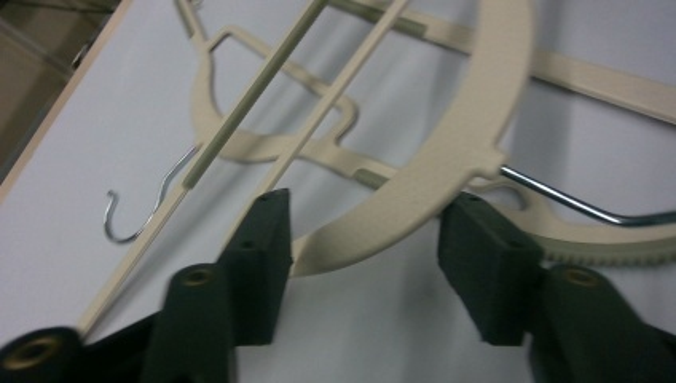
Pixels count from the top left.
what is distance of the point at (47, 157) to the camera 300 millimetres
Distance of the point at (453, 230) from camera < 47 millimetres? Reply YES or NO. NO
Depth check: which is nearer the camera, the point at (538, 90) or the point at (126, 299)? The point at (538, 90)
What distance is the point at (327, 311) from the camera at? 134 millimetres
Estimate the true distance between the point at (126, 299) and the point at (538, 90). 221 millimetres
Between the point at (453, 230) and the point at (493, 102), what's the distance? 42 millimetres
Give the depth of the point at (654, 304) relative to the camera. 95 millimetres
